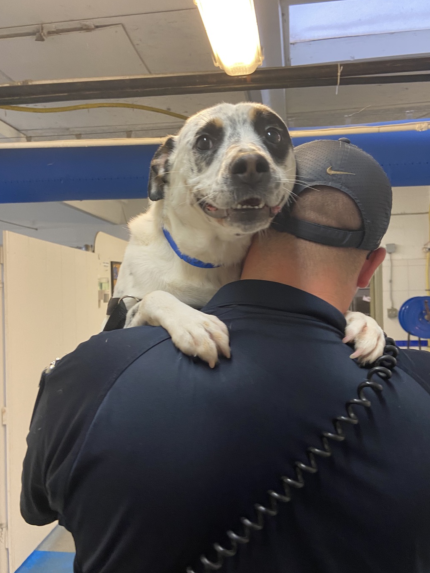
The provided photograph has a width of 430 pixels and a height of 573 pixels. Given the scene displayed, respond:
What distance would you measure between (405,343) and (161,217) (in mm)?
3908

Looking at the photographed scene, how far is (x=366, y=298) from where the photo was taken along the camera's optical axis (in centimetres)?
469

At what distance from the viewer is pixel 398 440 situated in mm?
629

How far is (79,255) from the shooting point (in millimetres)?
3178

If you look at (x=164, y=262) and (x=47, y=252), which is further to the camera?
(x=47, y=252)

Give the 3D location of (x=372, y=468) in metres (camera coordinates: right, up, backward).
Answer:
(0.24, -0.28, -0.62)

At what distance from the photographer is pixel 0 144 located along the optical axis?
2209 mm

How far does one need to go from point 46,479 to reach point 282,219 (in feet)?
2.16

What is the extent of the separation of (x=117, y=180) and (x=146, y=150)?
224mm

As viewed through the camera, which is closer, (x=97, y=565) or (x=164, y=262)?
(x=97, y=565)

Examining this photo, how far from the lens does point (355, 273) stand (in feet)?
2.84

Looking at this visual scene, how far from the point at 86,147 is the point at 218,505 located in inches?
78.9

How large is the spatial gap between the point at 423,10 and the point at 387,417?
8.17ft

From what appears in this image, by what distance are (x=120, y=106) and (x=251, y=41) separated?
1099 millimetres

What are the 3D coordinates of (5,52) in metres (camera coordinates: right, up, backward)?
(-1.22, 1.36, -2.42)

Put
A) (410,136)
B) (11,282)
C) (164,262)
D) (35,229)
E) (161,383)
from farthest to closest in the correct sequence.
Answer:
(35,229), (11,282), (410,136), (164,262), (161,383)

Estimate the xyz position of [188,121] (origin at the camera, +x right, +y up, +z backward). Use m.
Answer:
(-0.08, 0.53, -1.33)

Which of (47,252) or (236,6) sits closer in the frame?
(236,6)

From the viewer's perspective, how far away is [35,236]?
5.46 meters

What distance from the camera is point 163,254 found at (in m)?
1.27

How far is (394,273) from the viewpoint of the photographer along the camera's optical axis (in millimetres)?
4582

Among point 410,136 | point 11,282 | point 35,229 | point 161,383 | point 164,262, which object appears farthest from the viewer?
point 35,229

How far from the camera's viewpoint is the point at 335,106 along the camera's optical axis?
10.2 ft
